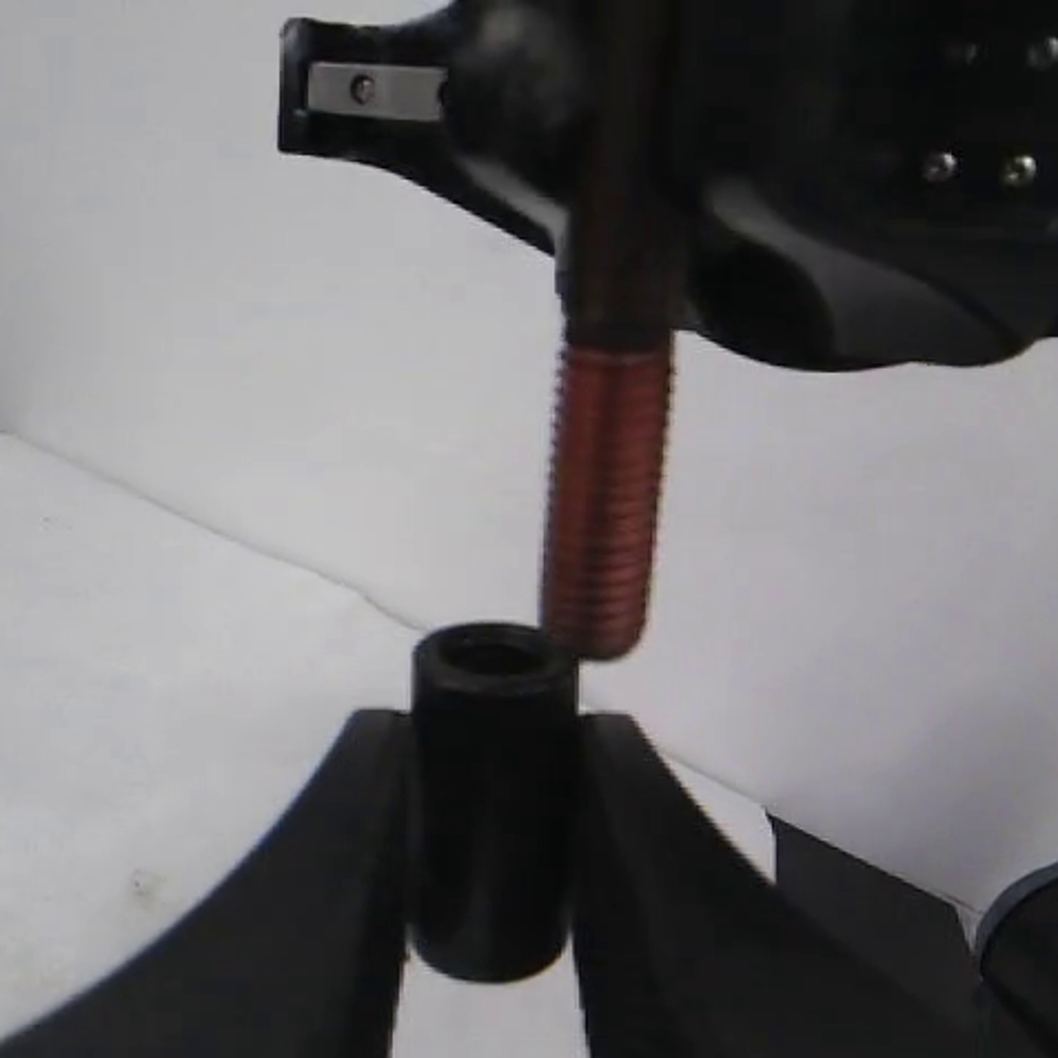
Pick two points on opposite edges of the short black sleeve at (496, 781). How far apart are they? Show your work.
Physical size: about 3.6 cm
Edge pixels: (496, 624), (496, 983)
Apparent size = 983 - 624 = 359 px
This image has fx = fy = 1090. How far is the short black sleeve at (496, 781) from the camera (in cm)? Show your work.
Depth = focal length * physical size / apparent size = 1090 * 3.6 / 359 = 10.9 cm
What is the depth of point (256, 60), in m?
0.624
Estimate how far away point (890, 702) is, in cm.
65.1
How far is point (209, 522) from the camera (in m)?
0.753
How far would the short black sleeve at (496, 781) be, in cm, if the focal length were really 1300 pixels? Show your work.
Depth = focal length * physical size / apparent size = 1300 * 3.6 / 359 = 13.0 cm
